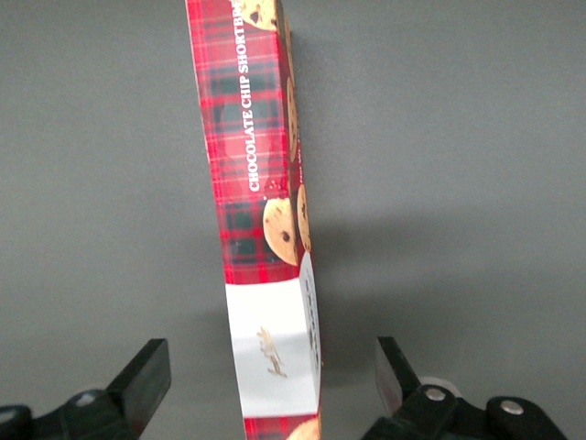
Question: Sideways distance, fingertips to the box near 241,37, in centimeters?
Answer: Estimate: 1.2 cm left.

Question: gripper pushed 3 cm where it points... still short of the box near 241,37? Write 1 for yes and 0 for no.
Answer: 0

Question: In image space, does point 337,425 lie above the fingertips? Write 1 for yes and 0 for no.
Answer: 0.

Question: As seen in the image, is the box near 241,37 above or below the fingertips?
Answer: The box near 241,37 appears above the fingertips in the image.

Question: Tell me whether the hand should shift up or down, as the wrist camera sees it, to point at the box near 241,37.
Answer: Nudge it up.

